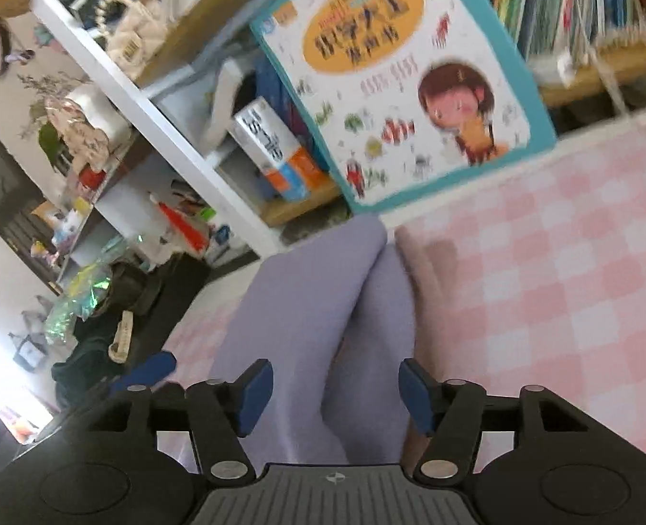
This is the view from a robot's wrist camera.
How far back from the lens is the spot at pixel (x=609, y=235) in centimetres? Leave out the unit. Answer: 17.1
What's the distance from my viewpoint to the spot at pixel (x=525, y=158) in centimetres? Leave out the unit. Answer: 28.6
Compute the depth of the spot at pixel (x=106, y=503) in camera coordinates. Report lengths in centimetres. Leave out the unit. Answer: 4.0
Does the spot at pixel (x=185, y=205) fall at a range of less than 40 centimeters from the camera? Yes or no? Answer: no
